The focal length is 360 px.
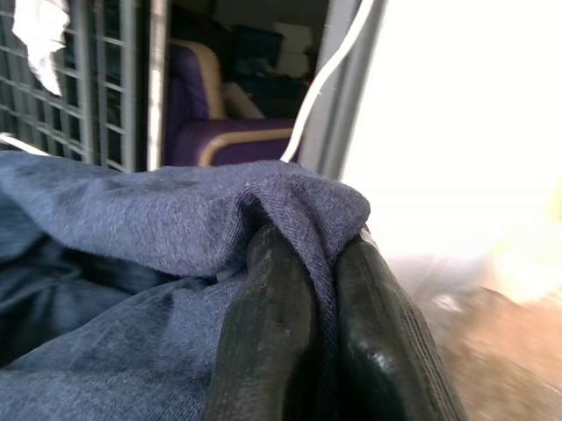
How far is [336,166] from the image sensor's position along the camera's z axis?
716mm

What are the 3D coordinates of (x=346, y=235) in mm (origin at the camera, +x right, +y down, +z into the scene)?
(13, 6, 75)

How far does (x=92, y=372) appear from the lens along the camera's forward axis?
84mm

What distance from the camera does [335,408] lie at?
0.06 metres

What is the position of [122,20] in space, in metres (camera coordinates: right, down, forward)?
(-0.452, -0.521, 1.012)

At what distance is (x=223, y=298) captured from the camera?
0.307ft

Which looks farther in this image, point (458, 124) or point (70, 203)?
point (458, 124)

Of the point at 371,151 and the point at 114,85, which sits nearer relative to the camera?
the point at 371,151

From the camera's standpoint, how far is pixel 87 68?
3.547ft

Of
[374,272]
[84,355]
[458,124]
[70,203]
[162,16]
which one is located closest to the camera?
[374,272]

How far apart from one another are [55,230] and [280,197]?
0.08 metres

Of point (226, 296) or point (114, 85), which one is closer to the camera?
point (226, 296)

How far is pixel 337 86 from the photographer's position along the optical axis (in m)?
0.65

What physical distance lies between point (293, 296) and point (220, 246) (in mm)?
29

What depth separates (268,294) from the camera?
61 mm

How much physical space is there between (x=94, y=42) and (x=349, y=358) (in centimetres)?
126.2

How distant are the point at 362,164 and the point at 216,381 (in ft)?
2.29

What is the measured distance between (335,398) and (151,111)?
120.7 cm

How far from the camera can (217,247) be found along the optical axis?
0.09 meters

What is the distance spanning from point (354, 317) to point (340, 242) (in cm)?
1.8

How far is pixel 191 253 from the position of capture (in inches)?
3.51

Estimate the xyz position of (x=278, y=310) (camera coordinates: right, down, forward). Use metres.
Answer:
(-0.001, 0.017, 0.059)

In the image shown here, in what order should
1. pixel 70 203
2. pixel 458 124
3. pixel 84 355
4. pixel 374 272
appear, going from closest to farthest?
1. pixel 374 272
2. pixel 84 355
3. pixel 70 203
4. pixel 458 124
